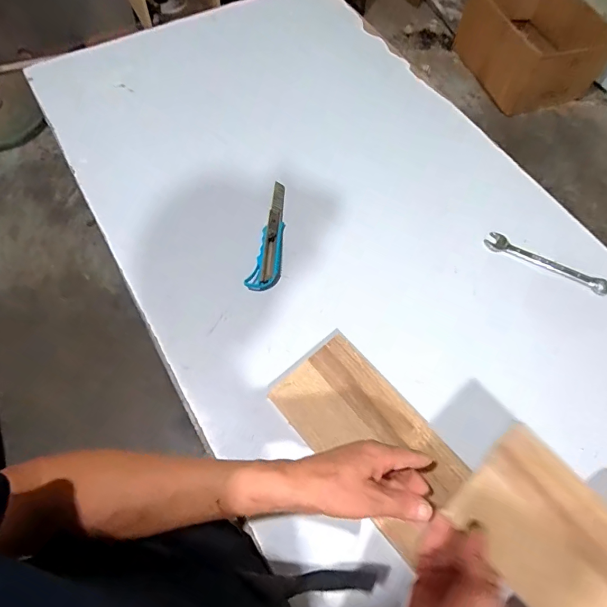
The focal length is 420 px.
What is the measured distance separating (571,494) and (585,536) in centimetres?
3.8

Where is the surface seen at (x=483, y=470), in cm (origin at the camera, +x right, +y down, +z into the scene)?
(18.1, 16.8, 42.3)

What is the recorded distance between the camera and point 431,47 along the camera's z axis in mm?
2402

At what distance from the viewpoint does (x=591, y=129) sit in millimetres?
2101

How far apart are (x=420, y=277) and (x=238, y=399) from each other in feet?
1.170

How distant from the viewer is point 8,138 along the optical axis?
6.147ft

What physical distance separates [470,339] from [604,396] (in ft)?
0.646

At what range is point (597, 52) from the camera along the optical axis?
2.021m

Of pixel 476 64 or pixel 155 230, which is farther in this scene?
pixel 476 64

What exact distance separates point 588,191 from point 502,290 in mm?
1755

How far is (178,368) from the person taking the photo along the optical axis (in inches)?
23.24

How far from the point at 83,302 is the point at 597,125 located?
8.453 ft

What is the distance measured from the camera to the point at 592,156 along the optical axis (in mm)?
2058

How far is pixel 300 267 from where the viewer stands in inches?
26.57

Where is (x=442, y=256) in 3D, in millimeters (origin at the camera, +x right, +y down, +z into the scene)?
(233, -79, 702)

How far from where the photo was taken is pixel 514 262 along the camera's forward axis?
0.686 metres

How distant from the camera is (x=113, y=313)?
175.5 centimetres

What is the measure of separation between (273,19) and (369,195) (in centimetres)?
52.3

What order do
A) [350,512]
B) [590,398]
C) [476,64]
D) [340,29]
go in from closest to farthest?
[350,512]
[590,398]
[340,29]
[476,64]

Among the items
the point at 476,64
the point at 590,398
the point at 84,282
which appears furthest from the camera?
the point at 476,64

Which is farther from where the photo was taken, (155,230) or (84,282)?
(84,282)

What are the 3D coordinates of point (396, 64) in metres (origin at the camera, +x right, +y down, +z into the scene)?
(0.195, -0.502, 0.882)

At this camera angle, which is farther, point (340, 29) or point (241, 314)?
point (340, 29)
